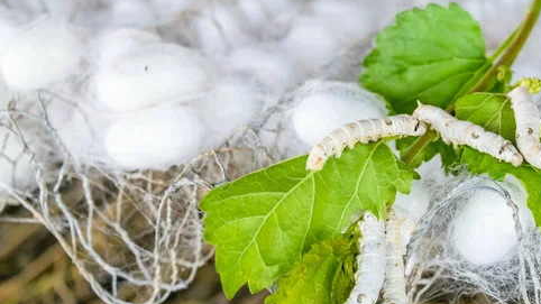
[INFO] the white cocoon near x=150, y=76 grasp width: 19 mm
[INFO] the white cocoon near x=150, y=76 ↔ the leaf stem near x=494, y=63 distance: 109 mm
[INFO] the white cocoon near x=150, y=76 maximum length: 37 mm
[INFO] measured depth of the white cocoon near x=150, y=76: 321 mm
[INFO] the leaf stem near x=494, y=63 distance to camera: 324 mm
